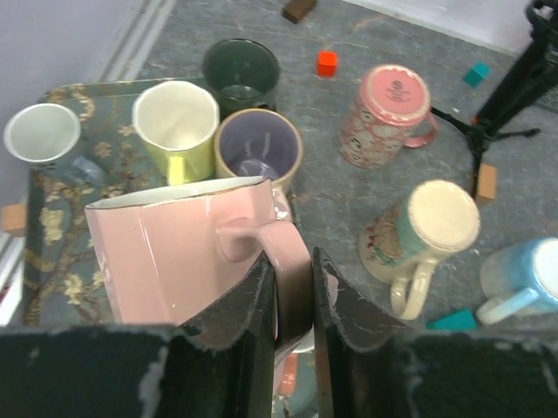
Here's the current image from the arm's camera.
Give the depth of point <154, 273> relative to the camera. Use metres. Maybe 0.135 metres.
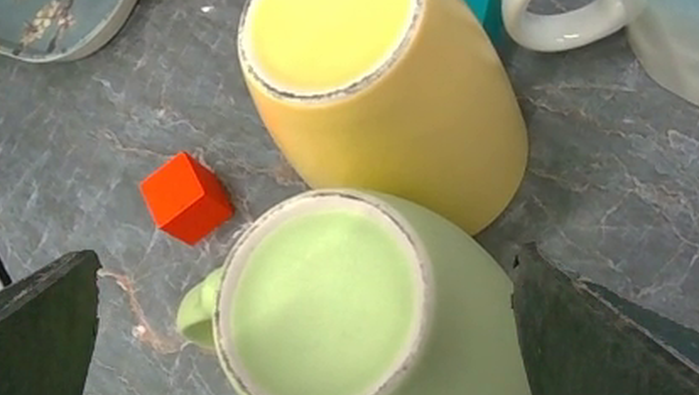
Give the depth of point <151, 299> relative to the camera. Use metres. Maybe 0.314 metres.
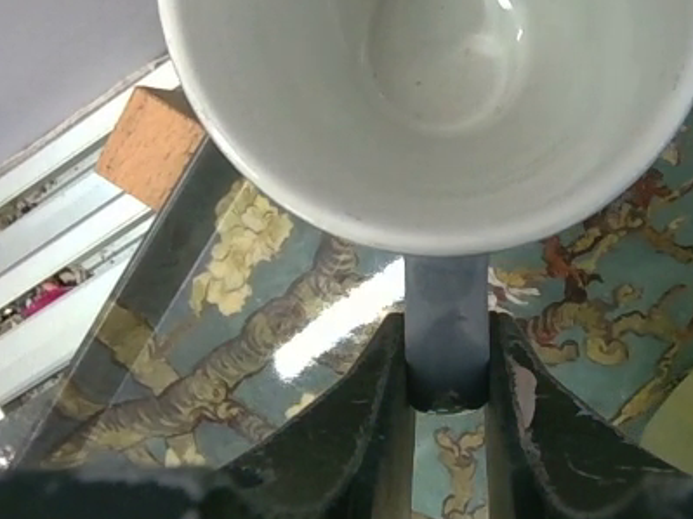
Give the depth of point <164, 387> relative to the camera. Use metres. Maybe 0.249 metres.
